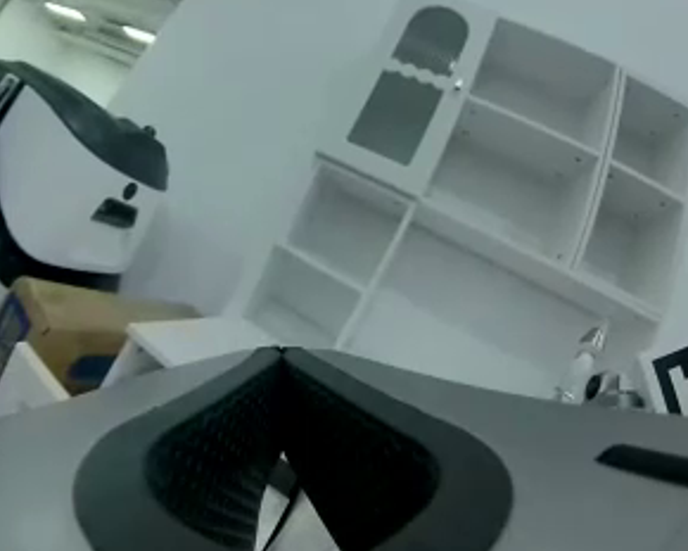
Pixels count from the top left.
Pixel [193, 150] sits 119.2 cm from the camera.
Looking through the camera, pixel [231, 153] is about 117.3 cm away.
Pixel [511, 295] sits 106.9 cm from the camera.
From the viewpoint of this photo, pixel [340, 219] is 111.0 cm away.
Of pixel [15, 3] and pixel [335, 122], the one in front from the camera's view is pixel [335, 122].
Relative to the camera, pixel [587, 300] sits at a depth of 94.5 cm.
